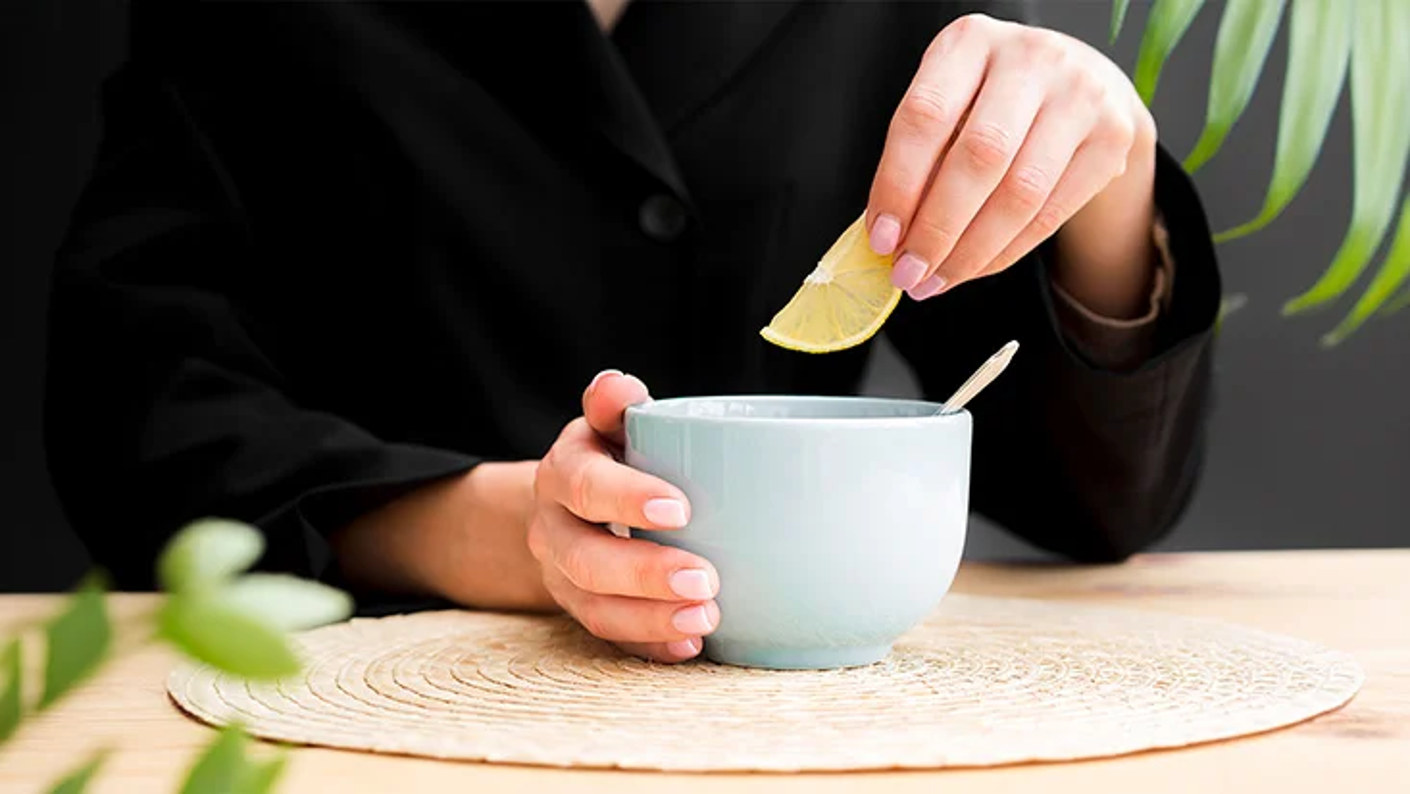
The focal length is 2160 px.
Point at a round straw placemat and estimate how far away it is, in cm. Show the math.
Position in the image: (783, 719)
Edges: (177, 700), (1360, 681)
Apparent span = √((1360 − 177)² + (700 − 681)²) = 1183 px
Real span ≈ 36.0 cm
Distance = focal length × real span / apparent span = 2160 × 36.0 / 1183 = 65.7 cm
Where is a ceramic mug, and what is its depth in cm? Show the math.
Position in the image: (814, 516)
Edges: (626, 454), (956, 566)
Apparent span = √((956 − 626)² + (566 − 454)²) = 348 px
Real span ≈ 10.9 cm
Distance = focal length × real span / apparent span = 2160 × 10.9 / 348 = 67.7 cm
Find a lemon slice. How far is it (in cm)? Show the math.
Position in the image: (837, 298)
Edges: (789, 348), (887, 254)
Apparent span = √((887 − 789)² + (348 − 254)²) = 136 px
Real span ≈ 4.7 cm
Distance = focal length × real span / apparent span = 2160 × 4.7 / 136 = 74.6 cm
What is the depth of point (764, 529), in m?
0.672
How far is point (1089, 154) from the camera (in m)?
0.762
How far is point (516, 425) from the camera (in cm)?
107.9
